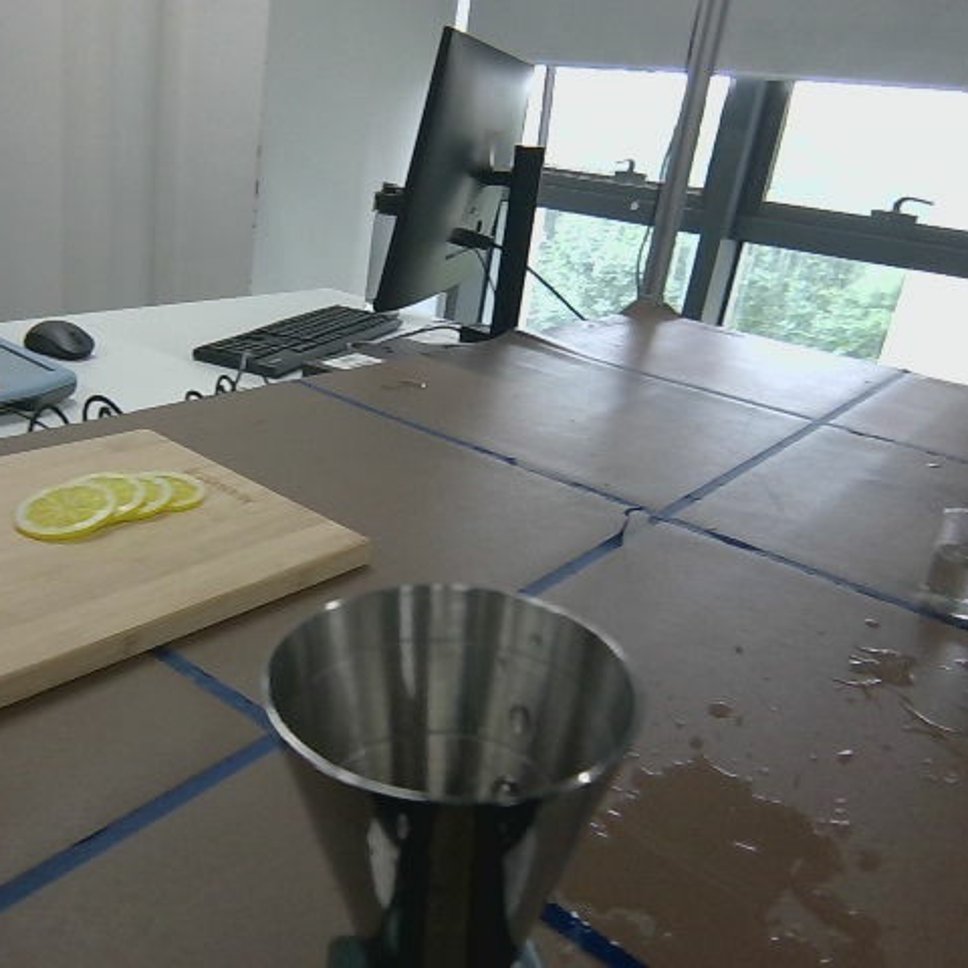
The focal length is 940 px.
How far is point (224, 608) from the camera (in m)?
0.500
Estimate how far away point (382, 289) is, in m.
1.105
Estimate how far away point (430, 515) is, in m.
0.666
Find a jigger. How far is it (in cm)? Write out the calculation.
Pixel: (442, 841)
Edges: (295, 776), (610, 776)
Size in pixels = 610 - 295 = 315 px
Real size ≈ 5.7 cm
Distance = focal length × real size / size in pixels = 940 × 5.7 / 315 = 17.0 cm
